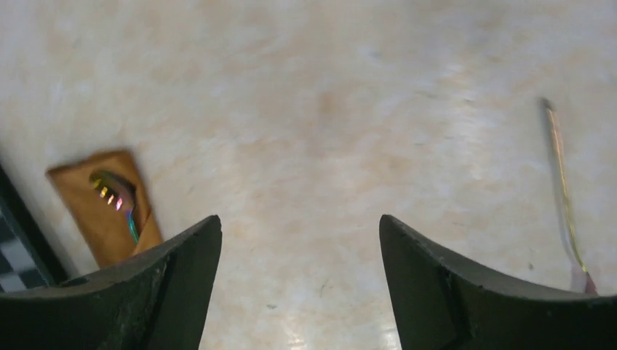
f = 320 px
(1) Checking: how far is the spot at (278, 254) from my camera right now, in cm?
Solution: Around 33.0 centimeters
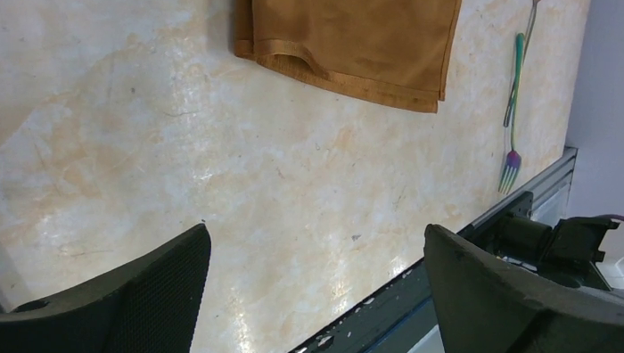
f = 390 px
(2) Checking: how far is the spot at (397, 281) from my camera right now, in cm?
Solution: Around 43.0 centimeters
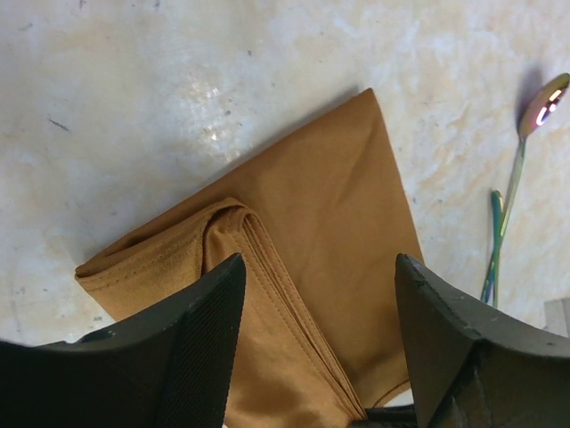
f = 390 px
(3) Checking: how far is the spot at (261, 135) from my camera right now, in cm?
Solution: Around 19.3 centimeters
